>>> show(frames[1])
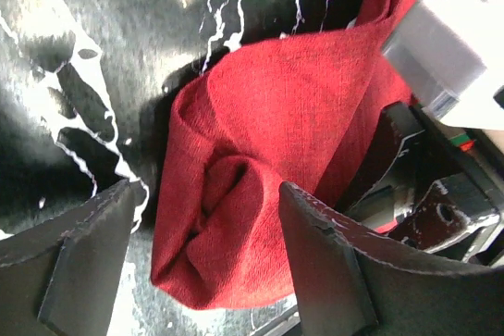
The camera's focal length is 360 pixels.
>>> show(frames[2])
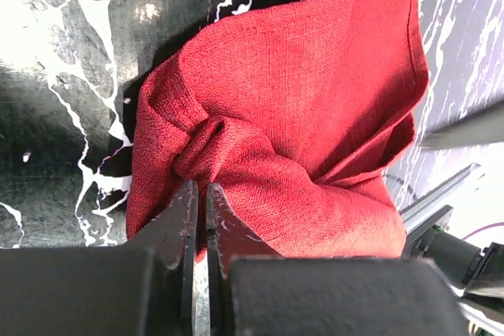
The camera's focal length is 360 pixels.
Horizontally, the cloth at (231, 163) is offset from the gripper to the right.
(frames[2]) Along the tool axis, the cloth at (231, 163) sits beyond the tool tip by 1.2 centimetres.
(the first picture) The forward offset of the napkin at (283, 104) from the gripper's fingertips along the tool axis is 4.5 centimetres.
